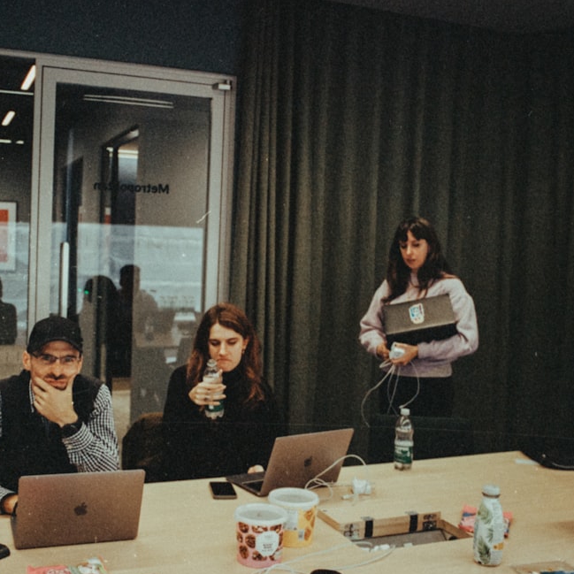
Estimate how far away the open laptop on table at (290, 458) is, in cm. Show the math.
Opposite edges: (227, 478), (348, 455)
Physical size ≈ 35.0 cm
Size in pixels = √((348 - 227)² + (478 - 455)²) = 123 px
Focal length ≈ 730 px
Depth = focal length × physical size / size in pixels = 730 × 35.0 / 123 = 207.7 cm
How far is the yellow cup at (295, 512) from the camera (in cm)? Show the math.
Opposite edges: (293, 487), (293, 548)
Physical size ≈ 14.6 cm
Size in pixels = 548 - 487 = 61 px
Depth = focal length × physical size / size in pixels = 730 × 14.6 / 61 = 174.7 cm
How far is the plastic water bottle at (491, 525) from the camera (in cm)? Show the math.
Opposite edges: (492, 484), (487, 566)
Physical size ≈ 18.9 cm
Size in pixels = √((492 - 487)² + (566 - 484)²) = 82 px
Depth = focal length × physical size / size in pixels = 730 × 18.9 / 82 = 168.3 cm
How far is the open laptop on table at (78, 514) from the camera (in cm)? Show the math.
Opposite edges: (12, 518), (141, 510)
Physical size ≈ 29.8 cm
Size in pixels = √((141 - 12)² + (518 - 510)²) = 129 px
Depth = focal length × physical size / size in pixels = 730 × 29.8 / 129 = 168.6 cm
